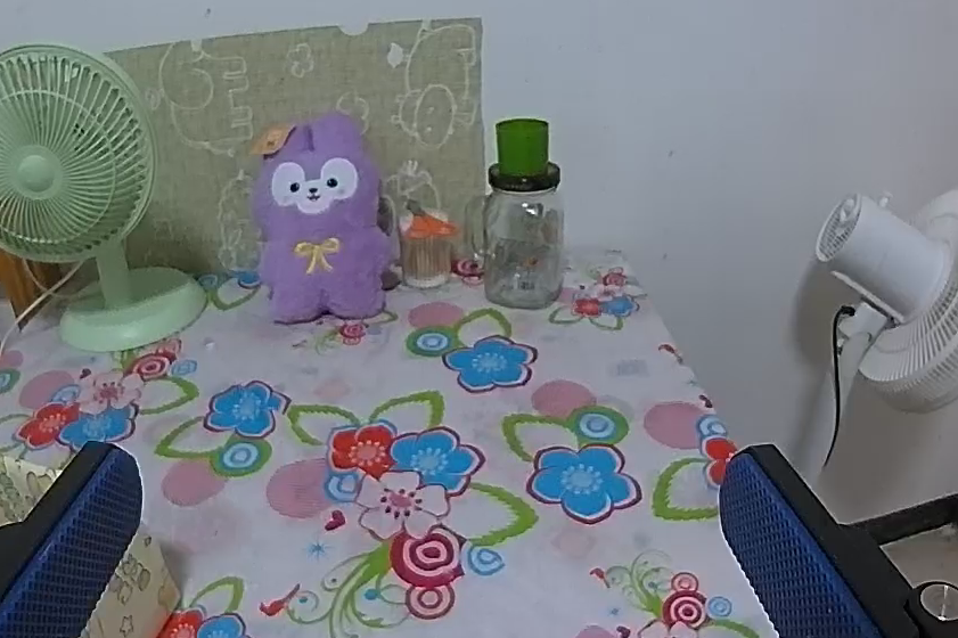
Q1. From the camera's view, to catch the white fan before it topples sideways into the purple plush toy, put the support on its left or right side?
A1. left

Q2. With x increasing rightward in the image, would sorting the list [the purple plush toy, the white fan] by descending x leave it unchanged?
A2. no

